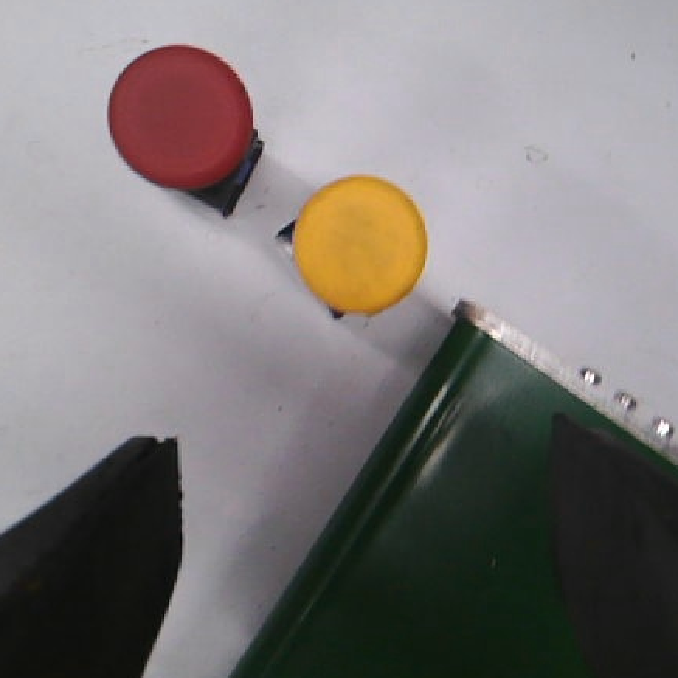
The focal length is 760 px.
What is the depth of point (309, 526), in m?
0.28
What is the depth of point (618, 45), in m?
0.30
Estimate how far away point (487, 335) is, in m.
0.22
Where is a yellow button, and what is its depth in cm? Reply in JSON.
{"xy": [360, 244], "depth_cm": 21.2}
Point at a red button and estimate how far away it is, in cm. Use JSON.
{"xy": [179, 104], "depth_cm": 20.6}
